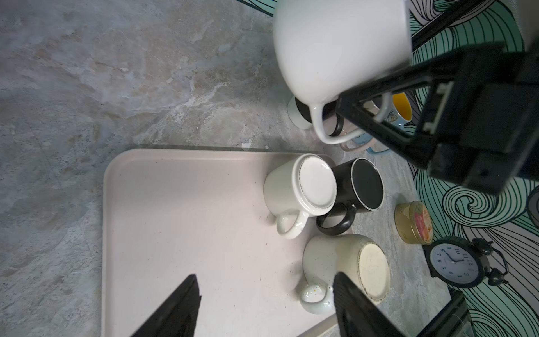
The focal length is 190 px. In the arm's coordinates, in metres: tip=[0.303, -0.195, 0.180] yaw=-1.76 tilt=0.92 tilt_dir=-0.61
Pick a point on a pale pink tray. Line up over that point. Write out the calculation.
Pale pink tray: pixel (175, 218)
Going straight down, the gripper lands at: (199, 261)
Gap right in the image ~ -0.034 m
Gap up in the image ~ 0.048 m
Image right, in the arm's axes = (cos(yaw), sin(yaw)) = (cos(-1.76), sin(-1.76)) = (-0.188, -0.982)
Image up, in the arm's axes = (-sin(yaw), cos(yaw)) = (0.982, -0.188)
Move = gap right * image right + gap up * image up = -0.034 * (-0.188, -0.982) + 0.048 * (0.982, -0.188) = (0.054, 0.024) m
Goal = tip + move = (0.303, -0.195) + (0.054, 0.024) = (0.357, -0.171) m
Length of the move = sqrt(0.054**2 + 0.024**2) = 0.059 m
Lined up before moving (within 0.02 m)? 0.059 >= 0.02, so no
